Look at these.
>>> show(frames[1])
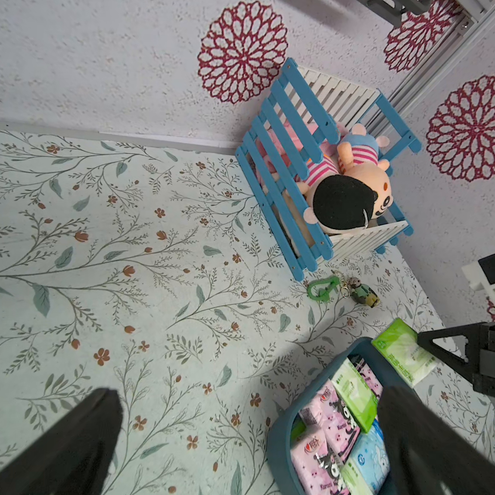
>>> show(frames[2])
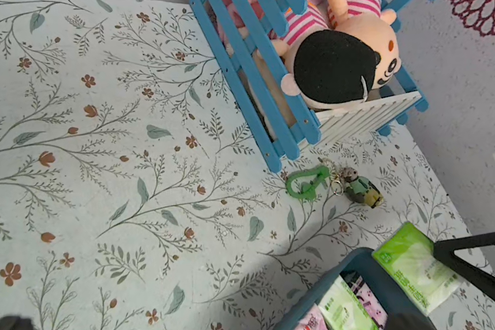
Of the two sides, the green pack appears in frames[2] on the right.
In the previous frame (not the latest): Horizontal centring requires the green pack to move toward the left.
